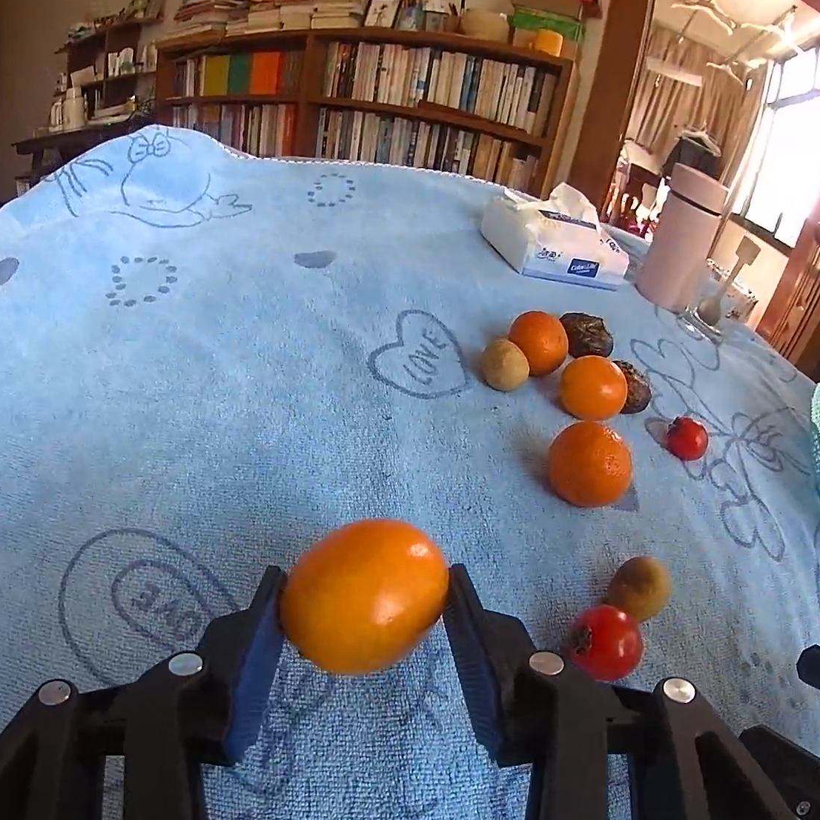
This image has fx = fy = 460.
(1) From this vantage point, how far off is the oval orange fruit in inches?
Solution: 4 inches
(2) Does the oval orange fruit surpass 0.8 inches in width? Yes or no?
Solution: Yes
